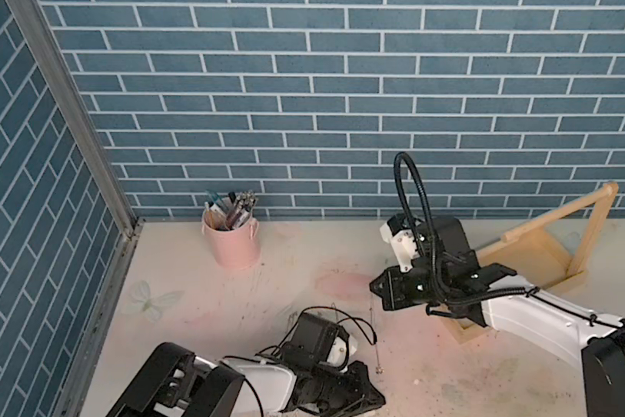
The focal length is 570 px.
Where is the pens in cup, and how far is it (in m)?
(234, 209), 1.020 m
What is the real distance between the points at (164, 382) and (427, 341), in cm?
59.0
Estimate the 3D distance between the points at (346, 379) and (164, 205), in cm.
63.4
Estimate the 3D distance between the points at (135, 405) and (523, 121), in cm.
85.4
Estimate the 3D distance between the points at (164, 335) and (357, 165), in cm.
50.1
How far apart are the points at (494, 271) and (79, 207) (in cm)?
80.9
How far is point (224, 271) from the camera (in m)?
1.140
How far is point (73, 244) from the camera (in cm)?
106.4
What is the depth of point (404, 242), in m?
0.894
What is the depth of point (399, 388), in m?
0.980
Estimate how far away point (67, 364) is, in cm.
105.0
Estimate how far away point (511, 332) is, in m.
0.698
